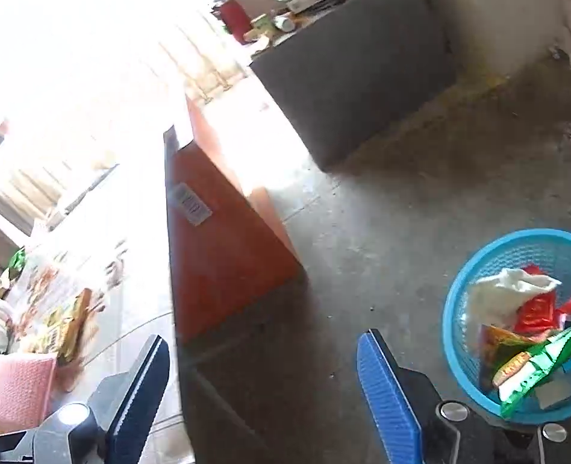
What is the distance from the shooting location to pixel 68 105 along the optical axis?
80.55 inches

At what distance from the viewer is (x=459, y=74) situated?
1.074 metres

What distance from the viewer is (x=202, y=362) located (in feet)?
2.957

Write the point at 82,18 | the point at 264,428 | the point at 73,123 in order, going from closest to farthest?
the point at 264,428
the point at 82,18
the point at 73,123

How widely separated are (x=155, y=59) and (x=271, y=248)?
179.5cm

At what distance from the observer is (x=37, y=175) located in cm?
227.1

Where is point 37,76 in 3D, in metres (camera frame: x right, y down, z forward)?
(-1.572, -1.031, 1.846)

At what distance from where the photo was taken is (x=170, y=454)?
7.49 inches

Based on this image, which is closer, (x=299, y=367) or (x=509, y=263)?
(x=509, y=263)

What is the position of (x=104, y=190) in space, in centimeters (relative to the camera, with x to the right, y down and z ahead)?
(-32.8, -7.8, 61.7)

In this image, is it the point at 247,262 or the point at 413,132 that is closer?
the point at 247,262

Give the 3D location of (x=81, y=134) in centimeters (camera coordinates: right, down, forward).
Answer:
(-138.5, -68.5, 220.1)

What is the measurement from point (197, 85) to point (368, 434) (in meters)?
2.215

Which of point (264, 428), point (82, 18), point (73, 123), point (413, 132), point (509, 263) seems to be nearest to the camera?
point (509, 263)

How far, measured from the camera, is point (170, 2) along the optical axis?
1.823 meters

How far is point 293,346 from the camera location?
0.795m

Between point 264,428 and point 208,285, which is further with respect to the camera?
point 208,285

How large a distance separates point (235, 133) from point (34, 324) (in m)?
1.427

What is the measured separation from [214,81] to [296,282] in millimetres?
1786

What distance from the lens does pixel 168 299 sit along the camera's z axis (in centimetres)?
29.4

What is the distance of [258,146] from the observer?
4.884 ft

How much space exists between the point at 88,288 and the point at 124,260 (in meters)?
0.058

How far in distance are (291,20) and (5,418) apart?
1.011 meters
